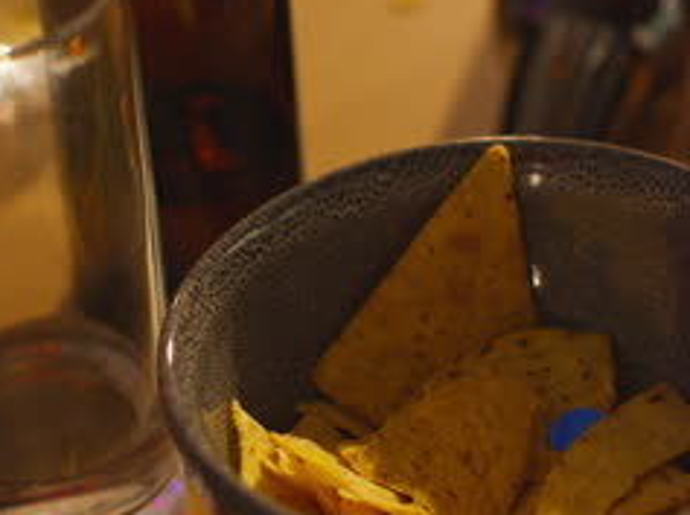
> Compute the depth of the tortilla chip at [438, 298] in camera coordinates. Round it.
About 48 centimeters
